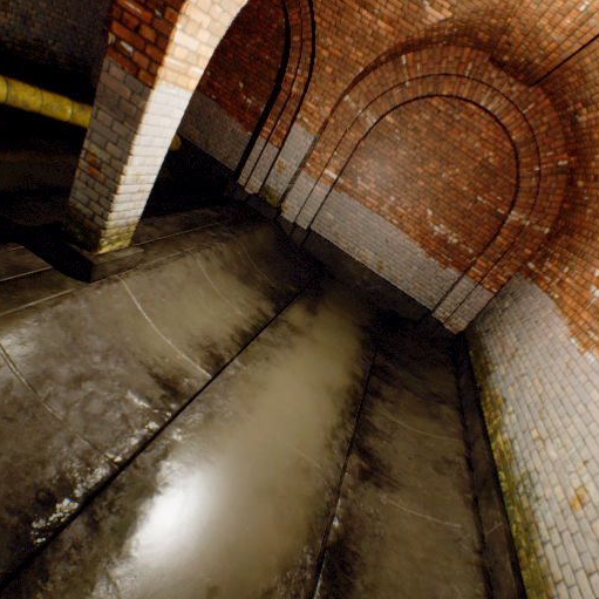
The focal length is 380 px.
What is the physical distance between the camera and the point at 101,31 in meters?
7.82

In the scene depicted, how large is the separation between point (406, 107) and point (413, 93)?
1.26 ft

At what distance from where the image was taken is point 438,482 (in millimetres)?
4059

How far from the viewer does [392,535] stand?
340cm

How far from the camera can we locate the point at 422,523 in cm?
358

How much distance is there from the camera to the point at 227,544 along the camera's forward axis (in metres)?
2.86

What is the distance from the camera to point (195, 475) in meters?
3.16

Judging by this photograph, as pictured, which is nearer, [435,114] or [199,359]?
[199,359]

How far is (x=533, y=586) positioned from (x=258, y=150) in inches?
303

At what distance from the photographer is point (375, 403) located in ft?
16.3

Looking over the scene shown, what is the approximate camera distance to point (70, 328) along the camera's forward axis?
324 cm

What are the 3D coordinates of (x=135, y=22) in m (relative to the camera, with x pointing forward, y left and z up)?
(2.73, 1.17, 2.00)

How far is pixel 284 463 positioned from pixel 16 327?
8.16 ft

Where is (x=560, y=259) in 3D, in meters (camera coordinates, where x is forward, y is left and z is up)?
(5.41, -3.97, 0.61)

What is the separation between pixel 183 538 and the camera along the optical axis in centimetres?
276

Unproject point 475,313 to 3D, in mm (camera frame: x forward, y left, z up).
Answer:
(7242, -3516, -274)

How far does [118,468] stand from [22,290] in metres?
1.62

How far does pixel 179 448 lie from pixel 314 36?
22.7 ft

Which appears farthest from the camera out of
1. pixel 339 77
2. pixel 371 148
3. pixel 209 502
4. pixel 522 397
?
pixel 371 148

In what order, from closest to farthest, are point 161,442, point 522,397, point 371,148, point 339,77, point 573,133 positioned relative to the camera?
point 161,442 → point 522,397 → point 573,133 → point 339,77 → point 371,148

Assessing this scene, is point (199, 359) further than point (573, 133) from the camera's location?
No

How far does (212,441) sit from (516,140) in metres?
6.67
